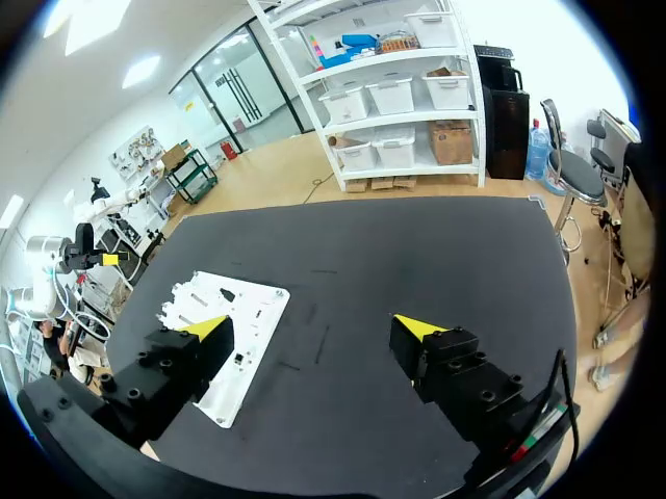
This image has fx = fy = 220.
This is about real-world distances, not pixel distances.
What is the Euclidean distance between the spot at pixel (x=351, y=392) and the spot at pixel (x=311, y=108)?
~149.6 centimeters
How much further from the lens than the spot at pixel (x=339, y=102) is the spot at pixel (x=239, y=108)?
~170.3 centimeters
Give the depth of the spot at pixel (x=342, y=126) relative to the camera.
~125.2 centimeters
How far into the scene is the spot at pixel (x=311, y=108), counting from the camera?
~126.1 centimeters
